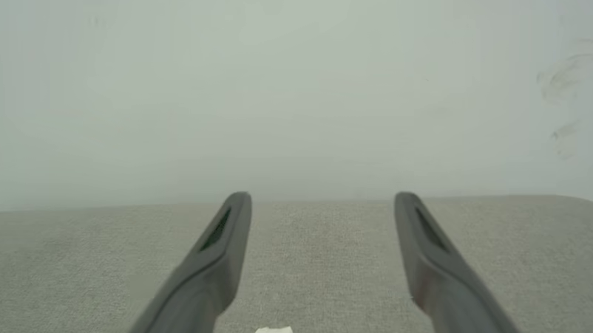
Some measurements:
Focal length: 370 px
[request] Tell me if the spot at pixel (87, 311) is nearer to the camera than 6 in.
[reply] no
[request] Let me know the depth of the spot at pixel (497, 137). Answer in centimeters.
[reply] roughly 59.5 cm
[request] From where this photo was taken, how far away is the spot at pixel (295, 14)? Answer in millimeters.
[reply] roughly 556 mm
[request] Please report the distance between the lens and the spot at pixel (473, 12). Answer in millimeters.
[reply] roughly 521 mm
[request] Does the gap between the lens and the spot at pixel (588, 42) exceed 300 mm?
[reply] yes
